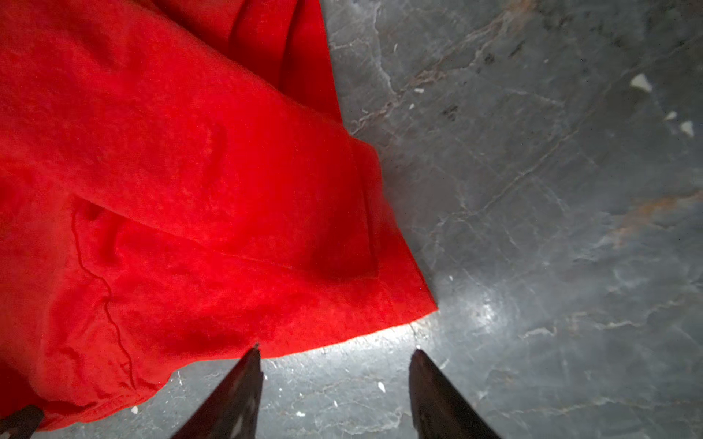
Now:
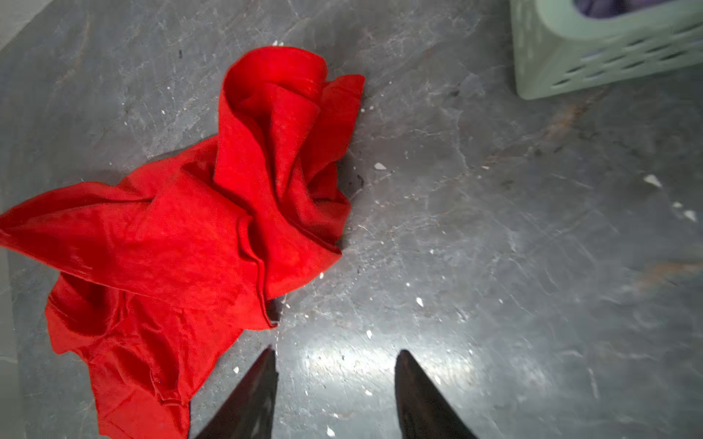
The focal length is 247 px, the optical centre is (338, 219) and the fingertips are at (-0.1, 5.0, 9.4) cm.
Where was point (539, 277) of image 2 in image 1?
[497, 240]
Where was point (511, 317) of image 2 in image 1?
[465, 296]
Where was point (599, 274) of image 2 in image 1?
[571, 225]
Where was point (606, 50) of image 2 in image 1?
out of view
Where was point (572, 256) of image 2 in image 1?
[537, 205]
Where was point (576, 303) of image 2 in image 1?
[543, 267]
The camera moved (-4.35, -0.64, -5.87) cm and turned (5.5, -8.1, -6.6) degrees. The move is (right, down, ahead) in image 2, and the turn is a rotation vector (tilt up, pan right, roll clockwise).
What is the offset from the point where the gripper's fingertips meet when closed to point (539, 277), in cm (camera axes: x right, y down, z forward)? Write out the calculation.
Match in image 1: (497, 240)
Lens distortion: small, but non-square pixels can throw off triangulation
Depth ≈ 16.4 cm
Right of the camera ≈ 13.5 cm
Down from the camera ≈ 3.7 cm
Offset = (right, down, depth) − fingertips = (13.5, 3.7, 16.4) − (-0.1, 5.0, 9.4) = (13.6, -1.3, 7.0) cm
Between the fingers? no
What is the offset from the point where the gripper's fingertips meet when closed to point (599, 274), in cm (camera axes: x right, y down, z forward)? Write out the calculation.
Match in image 1: (571, 225)
Lens distortion: small
With the camera's turn undone = (571, 225) rotated by (-5.5, 8.1, 6.6) degrees = (647, 286)
Parallax in x = 647 − 599 = 48 px
Pixels from centre = 647 − 338 = 309 px
Depth = (focal length × move right − pixels from centre × move ahead) / parallax = (247 × (-4.35) − 309 × (-5.87)) / 48 = (-1074.45 − (-1813.83)) / 48 = 739.38 / 48 = 15.4 cm
Right of the camera ≈ 16.4 cm
Down from the camera ≈ 3.2 cm
Offset = (right, down, depth) − fingertips = (16.4, 3.2, 15.4) − (-0.1, 5.0, 9.4) = (16.5, -1.8, 6.0) cm
Between the fingers? no
